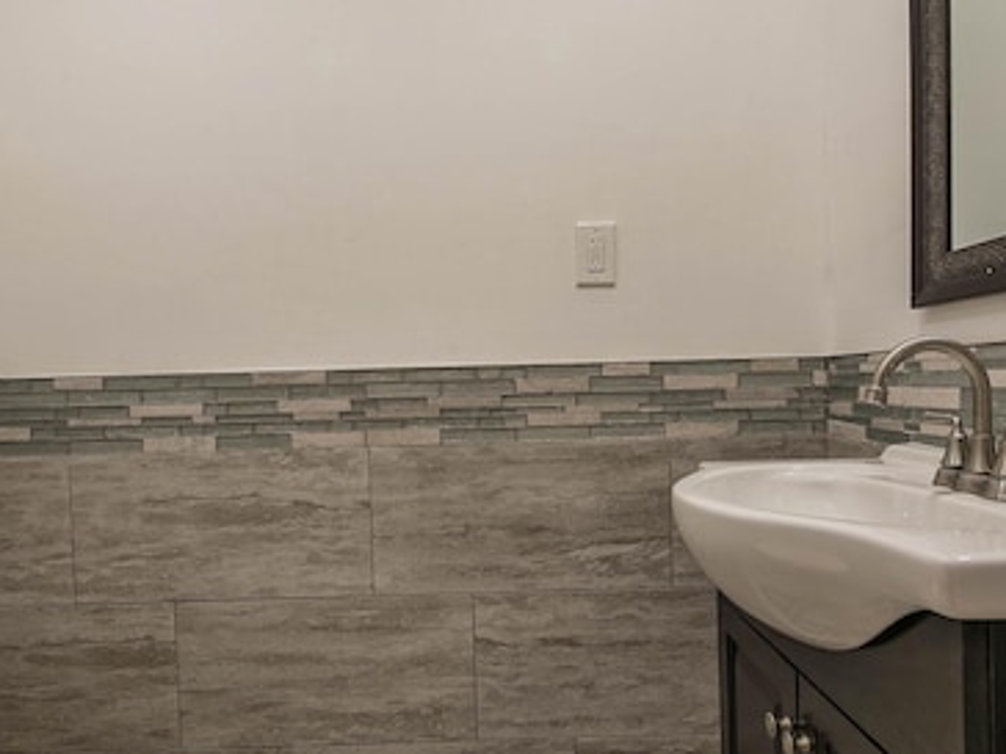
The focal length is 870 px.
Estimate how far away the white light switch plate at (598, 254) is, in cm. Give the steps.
Edges: (596, 220), (596, 288)
Real size ≈ 12.6 cm
Size in pixels = 288 - 220 = 68 px
Distance = focal length · real size / size in pixels = 870 · 12.6 / 68 = 161.2 cm
